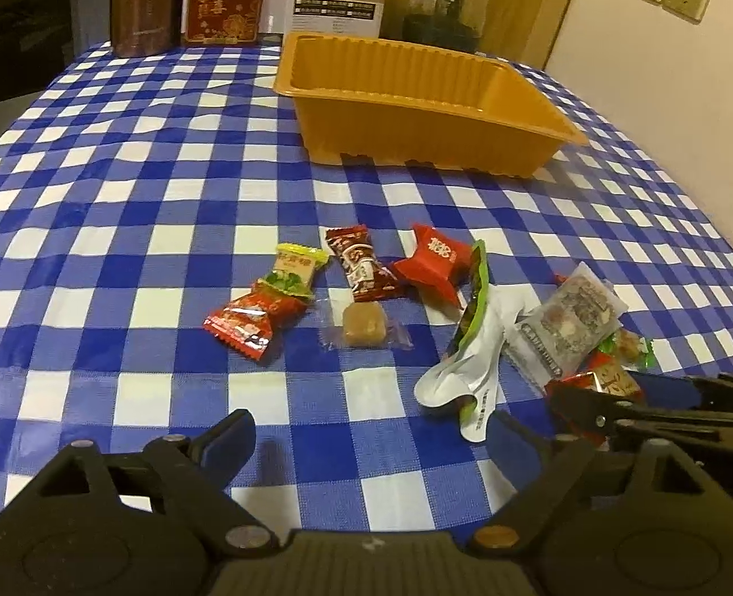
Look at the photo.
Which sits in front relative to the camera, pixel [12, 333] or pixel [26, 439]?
pixel [26, 439]
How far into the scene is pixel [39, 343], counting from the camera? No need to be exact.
174 mm
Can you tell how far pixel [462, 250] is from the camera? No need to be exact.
262 mm
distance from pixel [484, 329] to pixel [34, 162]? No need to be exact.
383 mm
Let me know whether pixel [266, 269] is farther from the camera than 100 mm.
yes
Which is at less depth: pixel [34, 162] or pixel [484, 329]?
pixel [484, 329]
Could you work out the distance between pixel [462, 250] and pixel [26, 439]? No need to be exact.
267 mm
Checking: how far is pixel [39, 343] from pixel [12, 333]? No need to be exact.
23 mm
